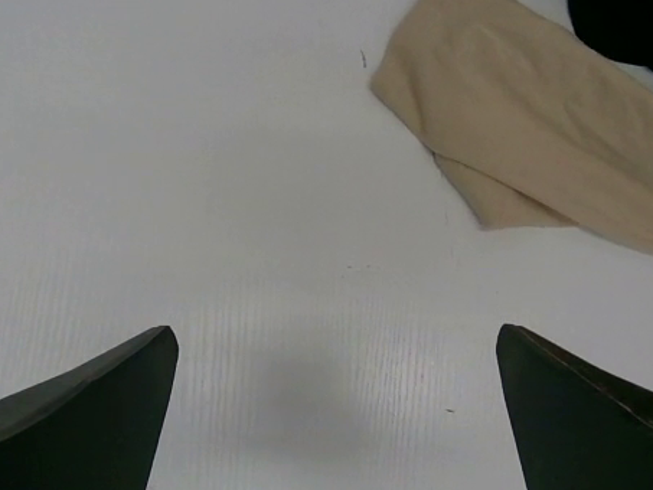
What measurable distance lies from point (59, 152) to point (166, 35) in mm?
107

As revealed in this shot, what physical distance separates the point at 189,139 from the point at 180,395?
0.544 feet

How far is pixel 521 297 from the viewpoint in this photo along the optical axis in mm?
368

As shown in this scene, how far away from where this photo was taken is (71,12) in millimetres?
393

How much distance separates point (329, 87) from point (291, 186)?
0.076 m

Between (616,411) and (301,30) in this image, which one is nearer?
(616,411)

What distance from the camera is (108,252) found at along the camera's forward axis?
0.358 metres

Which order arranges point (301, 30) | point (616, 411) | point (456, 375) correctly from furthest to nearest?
point (301, 30) → point (456, 375) → point (616, 411)

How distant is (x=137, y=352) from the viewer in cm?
12.4

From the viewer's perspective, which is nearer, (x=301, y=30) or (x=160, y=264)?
(x=160, y=264)

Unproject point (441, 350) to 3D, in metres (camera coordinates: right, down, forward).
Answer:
(0.074, 0.068, 0.357)

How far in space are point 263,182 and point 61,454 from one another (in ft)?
0.961

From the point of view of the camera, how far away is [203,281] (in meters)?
0.358

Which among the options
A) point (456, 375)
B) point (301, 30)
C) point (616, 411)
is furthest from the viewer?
point (301, 30)

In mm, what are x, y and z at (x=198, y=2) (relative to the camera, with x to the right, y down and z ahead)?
(-89, -168, 400)

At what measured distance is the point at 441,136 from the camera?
14.65 inches

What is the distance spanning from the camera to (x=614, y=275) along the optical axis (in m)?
0.376

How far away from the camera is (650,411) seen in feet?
0.280

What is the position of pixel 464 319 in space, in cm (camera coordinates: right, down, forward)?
(9.0, 4.8, 36.3)

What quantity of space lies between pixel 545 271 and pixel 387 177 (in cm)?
12.4

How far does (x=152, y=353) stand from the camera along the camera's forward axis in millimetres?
133

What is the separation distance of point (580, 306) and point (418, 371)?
4.68 inches

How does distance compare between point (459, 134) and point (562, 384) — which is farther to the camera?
point (459, 134)
